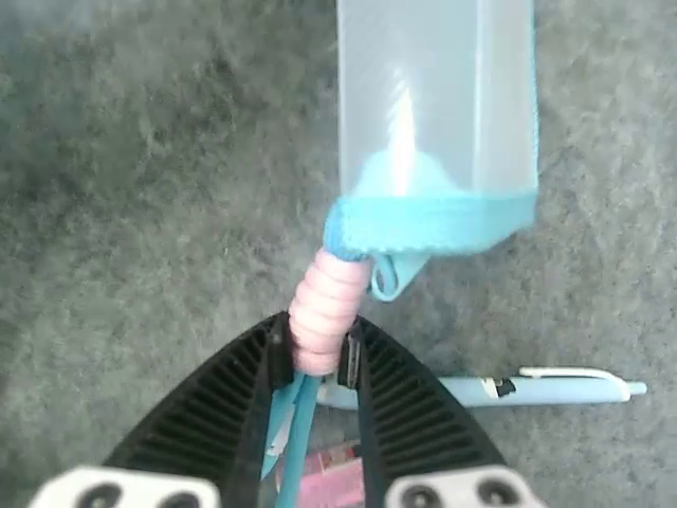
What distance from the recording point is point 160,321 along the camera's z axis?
6.85 inches

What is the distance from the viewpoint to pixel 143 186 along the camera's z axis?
169 mm

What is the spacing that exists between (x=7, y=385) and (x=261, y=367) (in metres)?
0.118

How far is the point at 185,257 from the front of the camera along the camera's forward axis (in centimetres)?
17.3

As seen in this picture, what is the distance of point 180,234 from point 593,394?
0.581ft

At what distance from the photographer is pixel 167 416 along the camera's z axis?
0.295ft

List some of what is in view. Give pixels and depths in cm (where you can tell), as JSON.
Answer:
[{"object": "pen", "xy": [561, 391], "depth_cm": 19.7}, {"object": "translucent pale-blue plastic pouch", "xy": [434, 105]}, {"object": "white clip", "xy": [552, 372], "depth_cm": 20.1}]

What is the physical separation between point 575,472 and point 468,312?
0.090 meters

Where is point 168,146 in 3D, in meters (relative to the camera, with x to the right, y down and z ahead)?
(-0.064, -0.038, 0.169)

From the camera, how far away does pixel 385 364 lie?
0.372ft

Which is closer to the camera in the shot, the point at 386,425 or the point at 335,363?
the point at 386,425

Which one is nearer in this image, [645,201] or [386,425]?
[386,425]

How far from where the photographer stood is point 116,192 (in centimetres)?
16.8

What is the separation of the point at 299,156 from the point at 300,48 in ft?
0.126

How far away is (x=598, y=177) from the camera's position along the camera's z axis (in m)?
0.198

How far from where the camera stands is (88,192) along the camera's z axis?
0.166m

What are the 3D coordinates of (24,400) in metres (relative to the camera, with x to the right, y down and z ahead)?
(-0.115, 0.052, 0.169)

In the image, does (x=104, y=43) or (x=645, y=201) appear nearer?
(x=104, y=43)
